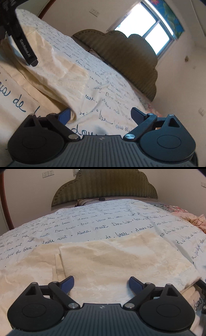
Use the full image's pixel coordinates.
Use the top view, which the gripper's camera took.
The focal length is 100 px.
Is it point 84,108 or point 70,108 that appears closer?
point 70,108

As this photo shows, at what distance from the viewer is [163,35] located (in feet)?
5.029

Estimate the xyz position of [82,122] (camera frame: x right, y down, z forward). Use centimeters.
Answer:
(-3.4, 6.1, 15.6)

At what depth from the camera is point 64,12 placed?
3.794 feet

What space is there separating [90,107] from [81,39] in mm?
1457

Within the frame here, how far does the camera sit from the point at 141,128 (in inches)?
2.63

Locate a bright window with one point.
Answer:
(148,25)

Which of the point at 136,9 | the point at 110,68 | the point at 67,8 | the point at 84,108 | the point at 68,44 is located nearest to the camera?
the point at 84,108

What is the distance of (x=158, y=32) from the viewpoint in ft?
4.923

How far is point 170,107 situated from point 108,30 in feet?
6.253

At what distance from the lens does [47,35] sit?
0.386 m

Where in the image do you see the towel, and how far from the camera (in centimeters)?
(61, 71), 22.4 centimeters

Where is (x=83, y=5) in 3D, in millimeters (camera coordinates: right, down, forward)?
(-319, -1334, 1151)

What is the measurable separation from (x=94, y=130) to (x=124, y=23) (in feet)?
5.802

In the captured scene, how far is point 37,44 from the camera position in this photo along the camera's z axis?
0.208m

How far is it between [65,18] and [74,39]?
42.3 centimetres

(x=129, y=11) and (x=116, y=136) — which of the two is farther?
(x=129, y=11)

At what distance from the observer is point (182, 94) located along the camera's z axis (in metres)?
1.478

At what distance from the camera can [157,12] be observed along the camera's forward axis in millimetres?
1252
